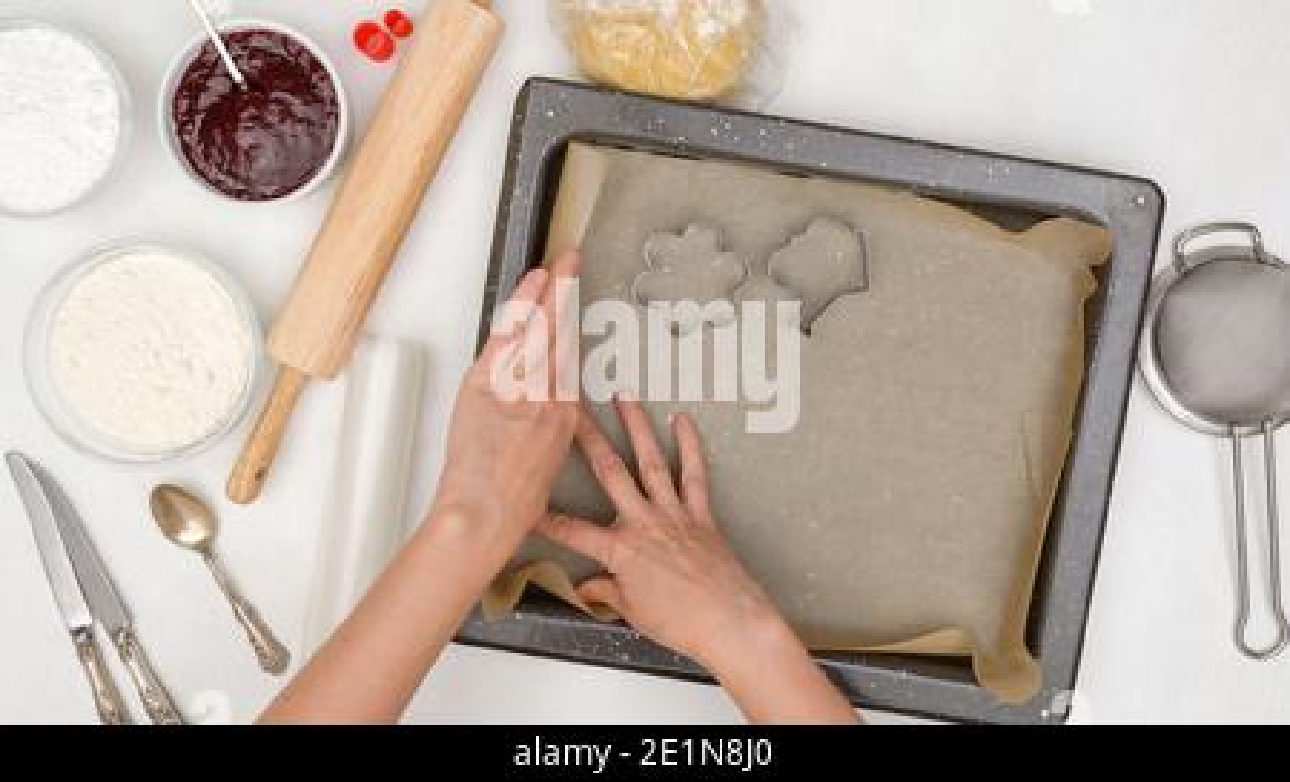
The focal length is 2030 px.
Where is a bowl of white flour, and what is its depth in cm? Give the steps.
Pixel: (141, 353)
Endpoints: (27, 353), (259, 350)
Apparent size = sqrt((259 - 27)**2 + (353 - 350)**2) = 232 px
True size ~ 15.4 cm
Depth = focal length * true size / apparent size = 2030 * 15.4 / 232 = 134.8 cm
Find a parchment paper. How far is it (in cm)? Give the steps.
Pixel: (875, 405)
Endpoints: (600, 147), (1036, 686)
Apparent size = sqrt((1036 - 600)**2 + (686 - 147)**2) = 693 px
True size ~ 45.8 cm
Depth = focal length * true size / apparent size = 2030 * 45.8 / 693 = 134.2 cm
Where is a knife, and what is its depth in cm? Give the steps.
Pixel: (107, 602)
Endpoints: (38, 465), (167, 723)
Apparent size = sqrt((167 - 38)**2 + (723 - 465)**2) = 288 px
True size ~ 19.6 cm
Depth = focal length * true size / apparent size = 2030 * 19.6 / 288 = 138.2 cm
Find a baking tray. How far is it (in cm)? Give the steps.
Pixel: (930, 179)
Endpoints: (534, 81), (1090, 580)
Apparent size = sqrt((1090 - 534)**2 + (580 - 81)**2) = 747 px
True size ~ 48.2 cm
Depth = focal length * true size / apparent size = 2030 * 48.2 / 747 = 131.0 cm
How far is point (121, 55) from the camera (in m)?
1.38
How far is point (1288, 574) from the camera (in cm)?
140.1
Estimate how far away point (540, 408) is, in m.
1.31
